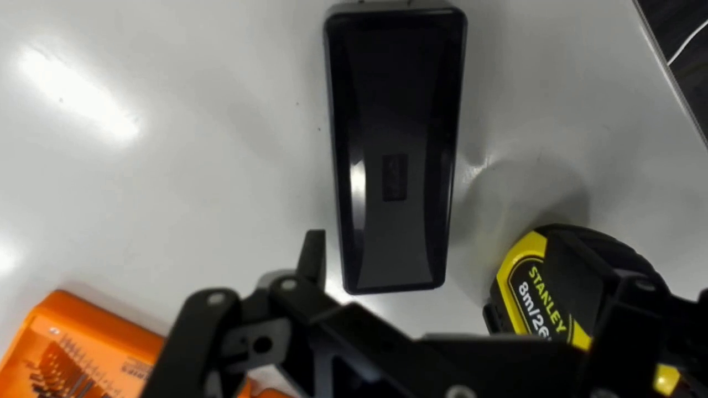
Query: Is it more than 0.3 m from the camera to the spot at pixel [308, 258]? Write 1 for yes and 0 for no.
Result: 0
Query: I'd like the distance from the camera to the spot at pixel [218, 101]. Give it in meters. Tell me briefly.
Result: 0.169 m.
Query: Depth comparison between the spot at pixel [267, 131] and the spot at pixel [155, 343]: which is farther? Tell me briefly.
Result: The spot at pixel [155, 343], it's more distant.
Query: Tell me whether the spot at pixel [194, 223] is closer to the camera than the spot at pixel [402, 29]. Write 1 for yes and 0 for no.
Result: 0
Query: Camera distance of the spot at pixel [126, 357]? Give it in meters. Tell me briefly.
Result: About 0.217 m.
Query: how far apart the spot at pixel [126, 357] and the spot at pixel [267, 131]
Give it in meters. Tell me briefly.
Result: My estimate is 0.147 m.
